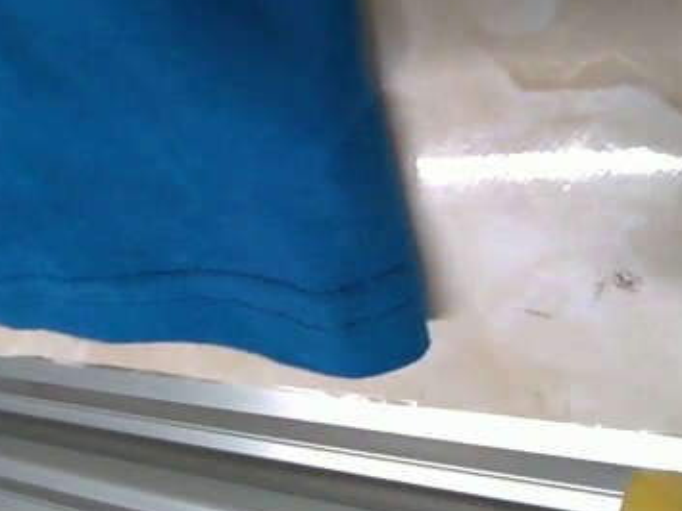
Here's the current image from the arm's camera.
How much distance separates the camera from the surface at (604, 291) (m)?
0.128 metres

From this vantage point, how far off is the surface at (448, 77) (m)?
0.119 metres

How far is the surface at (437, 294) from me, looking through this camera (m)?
0.142 metres

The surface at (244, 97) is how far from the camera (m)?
0.131 metres

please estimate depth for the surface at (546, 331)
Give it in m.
0.137 metres

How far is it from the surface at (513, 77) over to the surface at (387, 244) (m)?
0.036 metres

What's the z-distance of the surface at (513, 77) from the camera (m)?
0.115 metres

